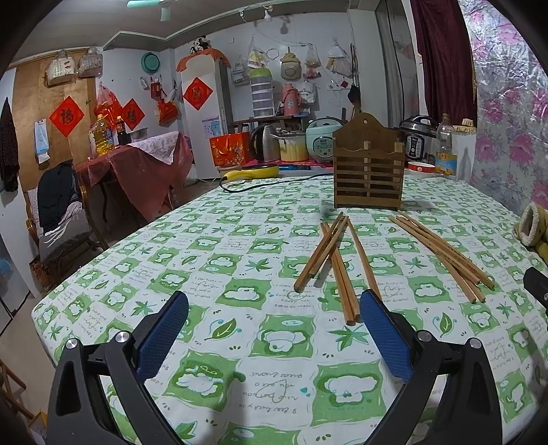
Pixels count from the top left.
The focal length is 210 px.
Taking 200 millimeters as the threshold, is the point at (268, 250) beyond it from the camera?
Yes.
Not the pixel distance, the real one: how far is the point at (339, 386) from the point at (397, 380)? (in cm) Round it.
My estimate is 4 centimeters.
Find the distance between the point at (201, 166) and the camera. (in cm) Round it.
About 261 centimeters from the camera.
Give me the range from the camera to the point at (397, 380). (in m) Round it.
Around 0.09 meters.
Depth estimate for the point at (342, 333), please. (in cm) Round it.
I'd estimate 14 centimeters.
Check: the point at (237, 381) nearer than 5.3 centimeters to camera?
No.
